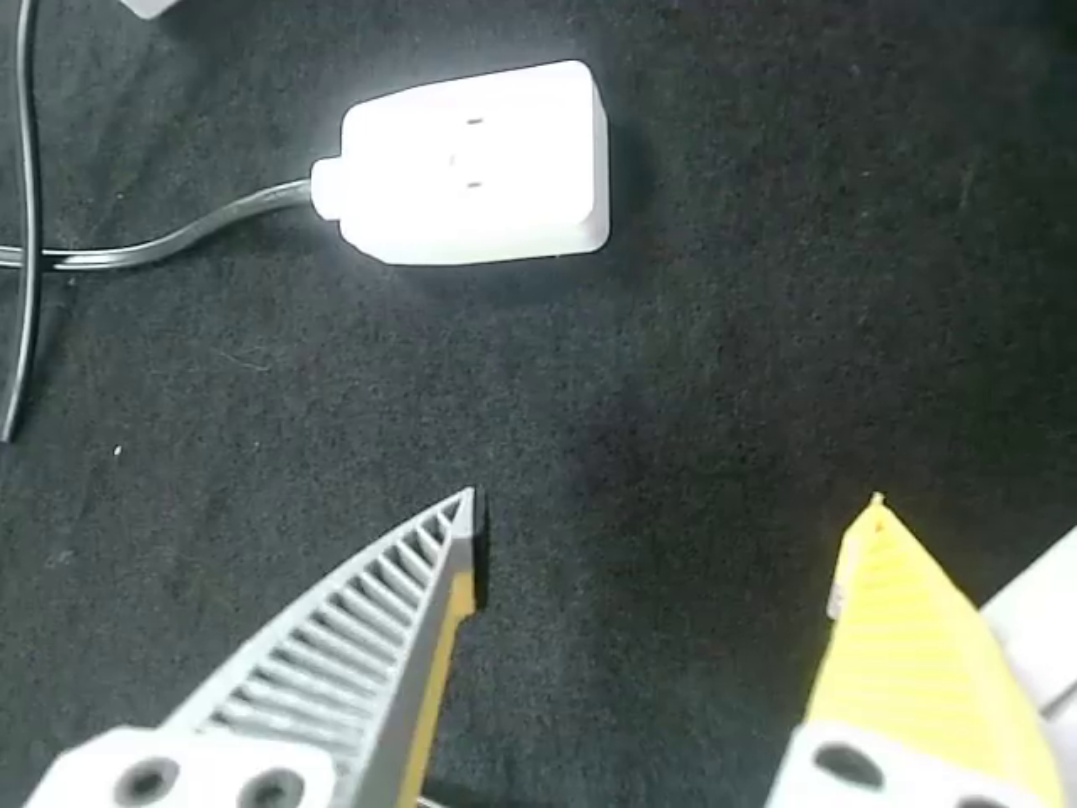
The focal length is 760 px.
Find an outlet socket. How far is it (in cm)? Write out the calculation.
Pixel: (472, 162)
Edge pixels: (313, 183), (606, 153)
Size in the image = √((606 - 313)² + (183 - 153)²) = 295 px
Real size ≈ 5.0 cm
Depth = focal length · real size / size in the image = 760 · 5.0 / 295 = 12.9 cm
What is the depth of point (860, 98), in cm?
12.0
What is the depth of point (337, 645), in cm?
8.5
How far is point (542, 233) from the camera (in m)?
0.12
